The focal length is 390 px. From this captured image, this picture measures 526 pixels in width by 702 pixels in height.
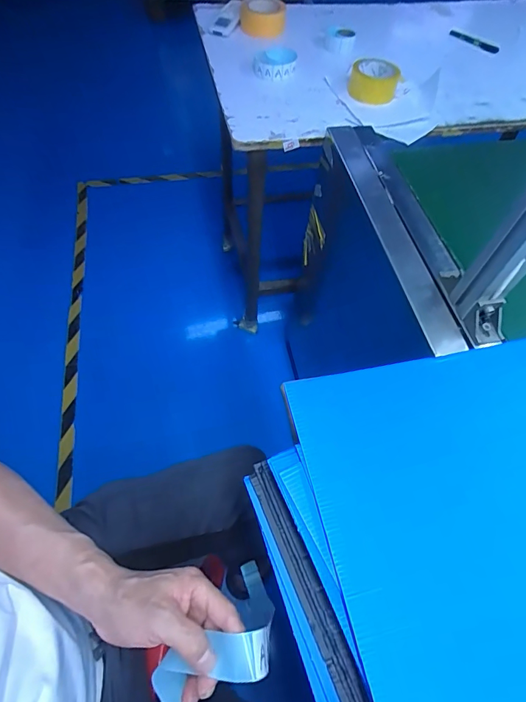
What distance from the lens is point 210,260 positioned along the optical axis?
5.874ft

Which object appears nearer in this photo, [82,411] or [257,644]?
[257,644]

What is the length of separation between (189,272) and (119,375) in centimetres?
64.7

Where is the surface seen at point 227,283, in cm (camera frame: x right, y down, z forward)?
(-15.9, -30.6, 177.1)

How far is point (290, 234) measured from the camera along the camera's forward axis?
1652mm

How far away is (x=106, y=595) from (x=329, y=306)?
3.969 feet

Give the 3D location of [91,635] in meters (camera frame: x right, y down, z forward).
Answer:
(-0.189, 0.313, 0.428)

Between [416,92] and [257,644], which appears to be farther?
[416,92]

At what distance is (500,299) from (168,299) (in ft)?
5.518

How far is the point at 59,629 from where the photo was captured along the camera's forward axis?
14.16 inches

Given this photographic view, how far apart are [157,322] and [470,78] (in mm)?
1569

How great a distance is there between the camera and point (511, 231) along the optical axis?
409 millimetres

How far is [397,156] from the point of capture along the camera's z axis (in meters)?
0.723

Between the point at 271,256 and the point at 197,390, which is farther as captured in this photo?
the point at 197,390

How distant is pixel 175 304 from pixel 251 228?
2.159 ft

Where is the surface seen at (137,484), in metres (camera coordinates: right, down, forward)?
(-0.204, 0.217, 0.632)

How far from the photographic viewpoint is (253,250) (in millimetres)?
1559

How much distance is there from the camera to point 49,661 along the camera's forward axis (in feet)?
1.103

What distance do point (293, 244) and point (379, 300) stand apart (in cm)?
52.3

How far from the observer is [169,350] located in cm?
199.8

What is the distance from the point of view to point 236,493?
654 millimetres

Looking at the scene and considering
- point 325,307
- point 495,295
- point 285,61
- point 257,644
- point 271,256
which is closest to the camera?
point 257,644

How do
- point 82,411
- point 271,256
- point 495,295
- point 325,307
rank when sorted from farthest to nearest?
point 82,411 > point 271,256 > point 325,307 > point 495,295
